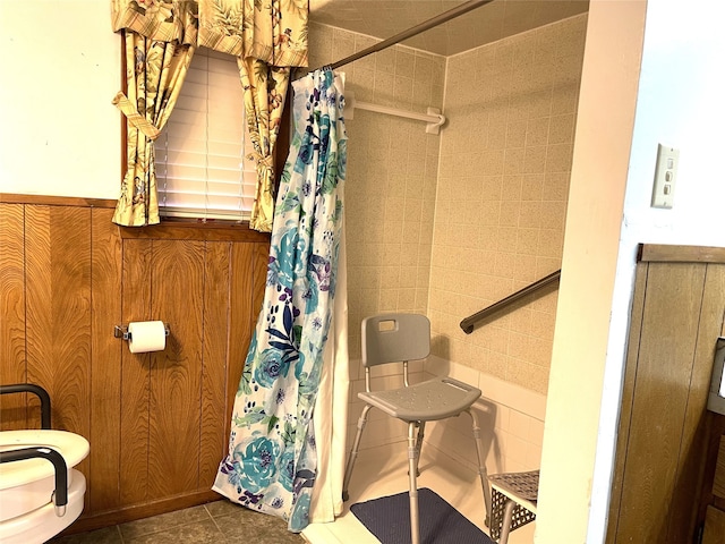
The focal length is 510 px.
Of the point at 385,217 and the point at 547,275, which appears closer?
the point at 547,275

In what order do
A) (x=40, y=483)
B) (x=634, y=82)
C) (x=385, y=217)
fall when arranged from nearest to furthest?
(x=634, y=82) < (x=40, y=483) < (x=385, y=217)

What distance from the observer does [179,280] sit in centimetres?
208

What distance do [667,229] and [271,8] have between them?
1707mm

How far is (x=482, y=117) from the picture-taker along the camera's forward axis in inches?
102

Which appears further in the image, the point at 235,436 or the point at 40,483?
the point at 235,436

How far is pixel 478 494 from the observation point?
246cm

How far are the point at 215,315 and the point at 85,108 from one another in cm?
92

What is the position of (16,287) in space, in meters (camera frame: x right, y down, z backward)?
(-1.21, 0.05, -1.80)

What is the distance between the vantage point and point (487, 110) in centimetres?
255

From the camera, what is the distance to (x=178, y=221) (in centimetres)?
207

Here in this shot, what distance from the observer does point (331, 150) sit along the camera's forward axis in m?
2.08

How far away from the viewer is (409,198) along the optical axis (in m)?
2.73

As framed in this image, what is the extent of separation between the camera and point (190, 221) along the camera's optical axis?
6.90 ft

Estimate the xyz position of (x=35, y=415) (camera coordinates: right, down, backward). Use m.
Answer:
(-1.19, 0.52, -1.87)

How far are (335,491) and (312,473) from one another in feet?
0.52

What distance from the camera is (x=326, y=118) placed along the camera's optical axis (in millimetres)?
2074

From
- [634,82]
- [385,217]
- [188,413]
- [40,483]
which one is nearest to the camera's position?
[634,82]

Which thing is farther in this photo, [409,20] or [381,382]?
[381,382]

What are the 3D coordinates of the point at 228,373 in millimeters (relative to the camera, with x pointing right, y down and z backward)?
(-584, 441, -2236)

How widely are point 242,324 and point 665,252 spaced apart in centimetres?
167

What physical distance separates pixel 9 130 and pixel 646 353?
79.6 inches

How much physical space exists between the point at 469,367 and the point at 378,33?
170 centimetres
